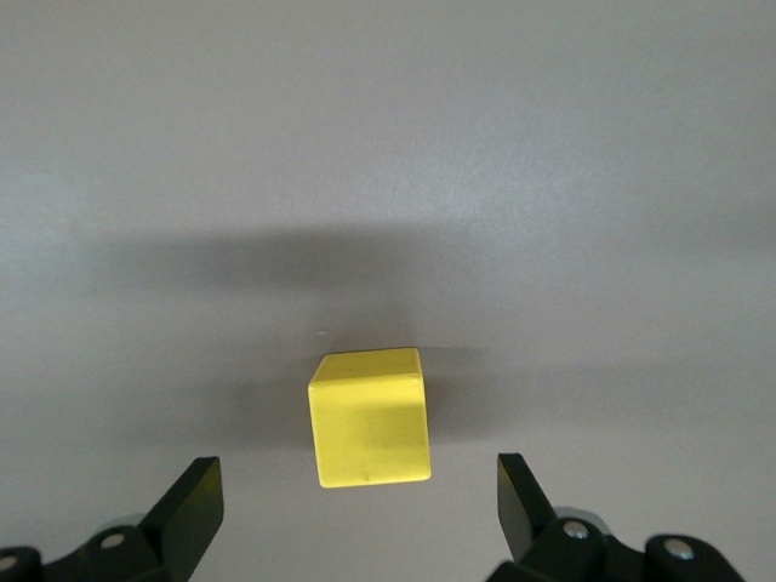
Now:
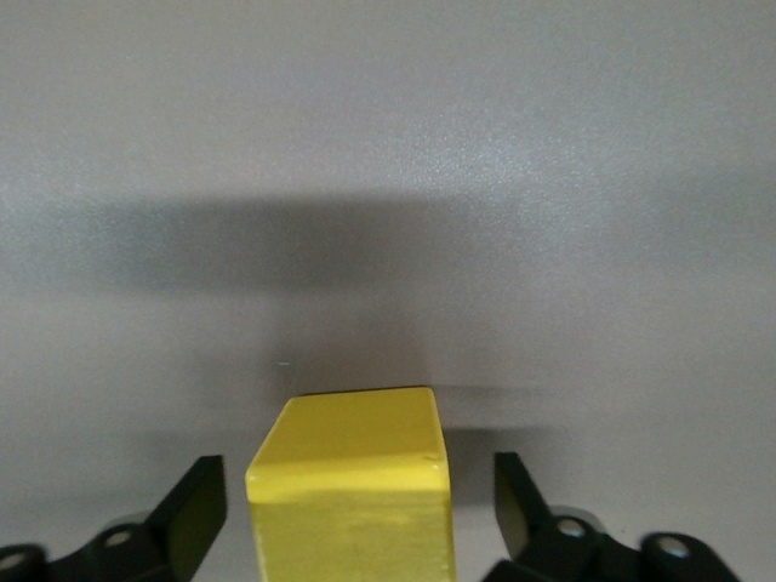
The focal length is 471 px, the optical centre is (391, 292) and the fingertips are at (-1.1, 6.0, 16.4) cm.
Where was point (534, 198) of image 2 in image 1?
[481, 226]
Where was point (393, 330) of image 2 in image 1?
[392, 311]
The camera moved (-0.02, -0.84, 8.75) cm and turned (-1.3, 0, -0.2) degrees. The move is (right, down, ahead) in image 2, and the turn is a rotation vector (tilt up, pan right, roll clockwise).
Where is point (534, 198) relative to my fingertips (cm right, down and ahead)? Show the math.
Same point in image 1: (481, 226)
Lens distortion: small
Without the rotation = (481, 226) rotated by (1.3, 0, 0.2) degrees = (482, 215)
Parallax in x = 482 - 534 = -52 px
Pixels from centre = 482 - 391 = 91 px
Depth = (focal length * move right - pixels from centre * move ahead) / parallax = (471 * (-0.02) - 91 * 8.75) / (-52) = (-9.42 - 796.25) / (-52) = -805.67 / (-52) = 15.5 cm
Right of the camera = (x - centre x) * depth / focal length = (534 - 391) * 15.5 / 471 = 4.7 cm
Down from the camera = (y - centre y) * depth / focal length = (198 - 292) * 15.5 / 471 = -3.1 cm
From the fingertips = (right, down, depth) - fingertips = (4.7, -3.1, 15.5) - (-1.1, 6.0, 16.4) = (5.8, -9.1, -0.9) cm
Between the fingers? no
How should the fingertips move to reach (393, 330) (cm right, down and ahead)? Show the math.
Same point in image 1: (392, 311)
Lens distortion: small
Without the rotation = (392, 311) rotated by (1.3, 0, 0.2) degrees = (392, 300)
Parallax in y = 300 - 330 = -30 px
Pixels from centre = 300 - 292 = 8 px
Depth = (focal length * move down - pixels from centre * move ahead) / parallax = (471 * (-0.84) - 8 * 8.75) / (-30) = (-395.64 - 70) / (-30) = -465.64 / (-30) = 15.5 cm
Right of the camera = (x - centre x) * depth / focal length = (393 - 391) * 15.5 / 471 = 0.1 cm
Down from the camera = (y - centre y) * depth / focal length = (330 - 292) * 15.5 / 471 = 1.3 cm
From the fingertips = (right, down, depth) - fingertips = (0.1, 1.3, 15.5) - (-1.1, 6.0, 16.4) = (1.2, -4.7, -0.9) cm
Between the fingers? no
